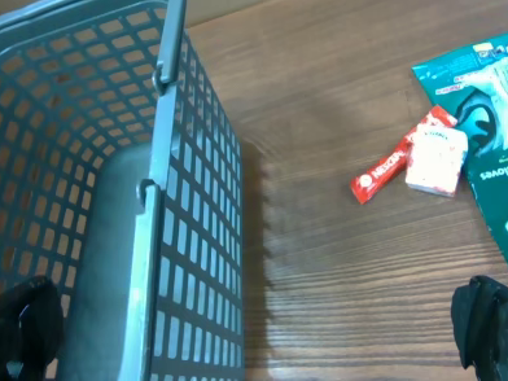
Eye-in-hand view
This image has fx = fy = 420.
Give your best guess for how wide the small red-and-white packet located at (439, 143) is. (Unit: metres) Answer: Looks like 0.057 metres.
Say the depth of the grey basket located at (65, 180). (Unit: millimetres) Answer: Its depth is about 599 millimetres.
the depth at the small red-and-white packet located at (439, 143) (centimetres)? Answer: The small red-and-white packet located at (439, 143) sits about 48.1 centimetres away.
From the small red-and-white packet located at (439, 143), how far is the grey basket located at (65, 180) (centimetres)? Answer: Estimated: 50.2 centimetres.
